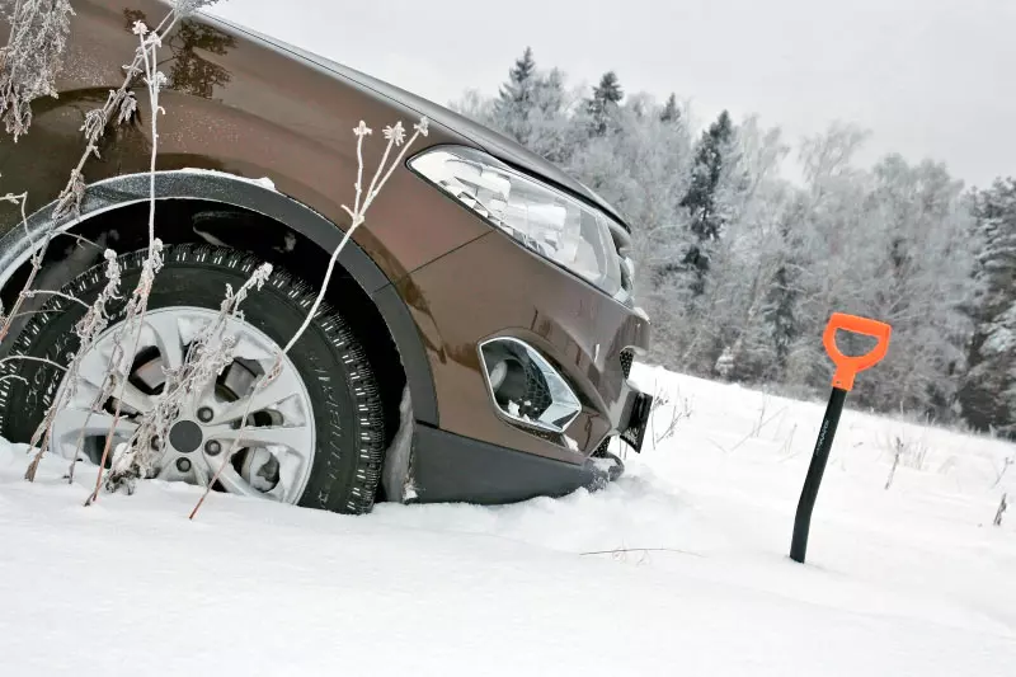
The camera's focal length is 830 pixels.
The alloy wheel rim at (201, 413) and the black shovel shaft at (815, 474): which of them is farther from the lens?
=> the black shovel shaft
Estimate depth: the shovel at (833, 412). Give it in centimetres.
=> about 171.2 cm
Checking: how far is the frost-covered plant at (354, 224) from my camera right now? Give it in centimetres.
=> about 118.4 cm
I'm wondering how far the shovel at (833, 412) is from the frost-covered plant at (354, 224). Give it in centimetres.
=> about 108.0 cm
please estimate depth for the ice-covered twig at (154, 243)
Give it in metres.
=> about 1.133 m
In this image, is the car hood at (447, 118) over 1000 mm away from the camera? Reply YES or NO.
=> YES
